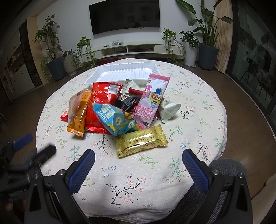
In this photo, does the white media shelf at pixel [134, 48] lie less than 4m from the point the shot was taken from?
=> yep
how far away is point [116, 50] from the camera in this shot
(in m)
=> 1.73
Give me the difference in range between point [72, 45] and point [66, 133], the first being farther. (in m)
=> 1.25
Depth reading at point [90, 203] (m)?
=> 0.11
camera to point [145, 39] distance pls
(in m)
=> 1.64
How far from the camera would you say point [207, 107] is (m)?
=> 0.25
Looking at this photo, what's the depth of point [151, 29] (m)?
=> 1.48
